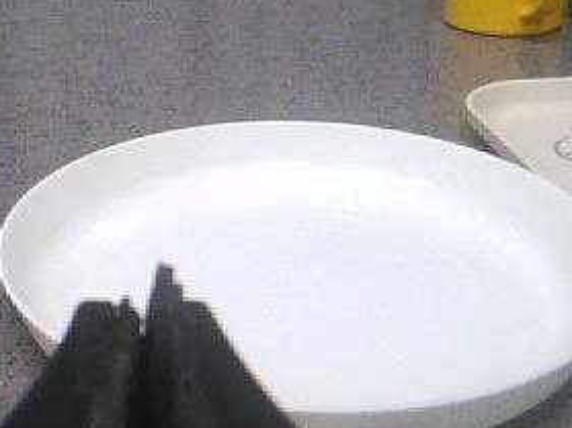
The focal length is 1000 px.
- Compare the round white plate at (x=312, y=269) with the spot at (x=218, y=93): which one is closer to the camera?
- the round white plate at (x=312, y=269)
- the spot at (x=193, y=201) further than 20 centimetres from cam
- yes
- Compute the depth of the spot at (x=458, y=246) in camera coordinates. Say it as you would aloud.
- thirty-five centimetres
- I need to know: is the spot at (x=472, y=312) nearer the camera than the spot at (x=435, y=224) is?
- yes
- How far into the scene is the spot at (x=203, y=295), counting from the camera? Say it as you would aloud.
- thirty-two centimetres
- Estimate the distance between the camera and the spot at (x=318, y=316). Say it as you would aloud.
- thirty-one centimetres
